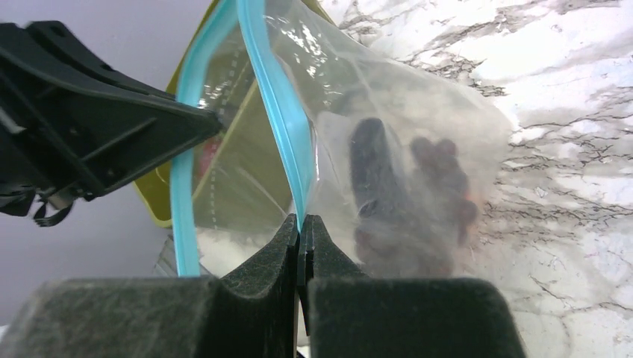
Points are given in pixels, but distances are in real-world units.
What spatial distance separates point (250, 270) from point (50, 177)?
167mm

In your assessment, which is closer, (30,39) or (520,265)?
(30,39)

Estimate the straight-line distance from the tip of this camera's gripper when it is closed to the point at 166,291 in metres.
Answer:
0.12

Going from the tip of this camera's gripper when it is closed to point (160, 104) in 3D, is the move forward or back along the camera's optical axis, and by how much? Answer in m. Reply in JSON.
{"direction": "forward", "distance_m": 0.032}

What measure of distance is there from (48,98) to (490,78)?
0.41 m

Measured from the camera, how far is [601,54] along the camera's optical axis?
30.8cm

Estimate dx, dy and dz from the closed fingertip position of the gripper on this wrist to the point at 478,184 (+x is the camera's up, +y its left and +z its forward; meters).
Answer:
(0.015, -0.169, 0.178)

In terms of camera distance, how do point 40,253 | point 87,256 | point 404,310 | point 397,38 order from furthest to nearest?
point 87,256 > point 40,253 > point 397,38 > point 404,310

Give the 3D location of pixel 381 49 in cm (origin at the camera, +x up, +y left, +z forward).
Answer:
(20.3, -9.6, 49.7)

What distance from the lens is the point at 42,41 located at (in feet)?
0.58

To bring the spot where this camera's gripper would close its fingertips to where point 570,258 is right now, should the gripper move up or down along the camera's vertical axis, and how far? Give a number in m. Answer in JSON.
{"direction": "down", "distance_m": 0.048}

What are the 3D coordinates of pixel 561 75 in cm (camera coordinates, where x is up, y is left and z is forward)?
(10.7, -24.6, 32.4)

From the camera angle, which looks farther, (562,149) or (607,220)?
(562,149)

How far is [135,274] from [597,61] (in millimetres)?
850

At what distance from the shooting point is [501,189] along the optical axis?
1.071ft

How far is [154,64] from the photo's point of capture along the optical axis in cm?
64.5

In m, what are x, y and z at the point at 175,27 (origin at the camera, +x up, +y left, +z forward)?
(0.316, 0.294, 0.657)

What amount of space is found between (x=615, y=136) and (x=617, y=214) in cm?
7.0

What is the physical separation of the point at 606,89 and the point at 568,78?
3.4 cm

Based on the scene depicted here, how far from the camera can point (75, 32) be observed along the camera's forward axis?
551mm

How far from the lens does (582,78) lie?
0.31 meters

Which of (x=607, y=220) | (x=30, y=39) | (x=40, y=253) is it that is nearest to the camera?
(x=30, y=39)

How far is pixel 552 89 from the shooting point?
12.82 inches

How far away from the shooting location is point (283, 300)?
70 mm

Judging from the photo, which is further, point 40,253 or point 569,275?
point 40,253

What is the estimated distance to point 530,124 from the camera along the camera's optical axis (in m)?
0.33

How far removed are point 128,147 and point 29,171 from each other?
5.0 centimetres
